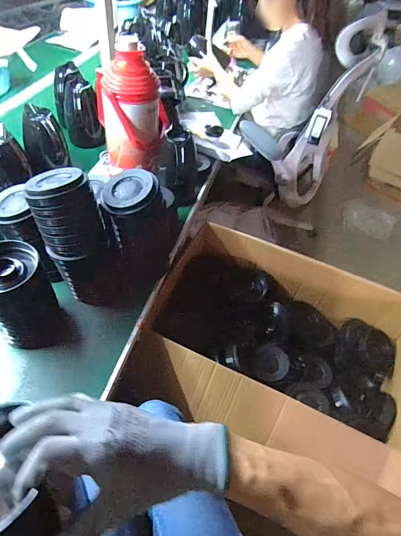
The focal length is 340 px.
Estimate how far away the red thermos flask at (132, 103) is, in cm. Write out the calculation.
Opposite edges: (119, 35), (153, 170)
Actual span ≈ 38.5 cm
Apparent span = √((153 - 119)² + (170 - 35)²) = 139 px
Depth = focal length · actual span / apparent span = 340 · 38.5 / 139 = 94.2 cm
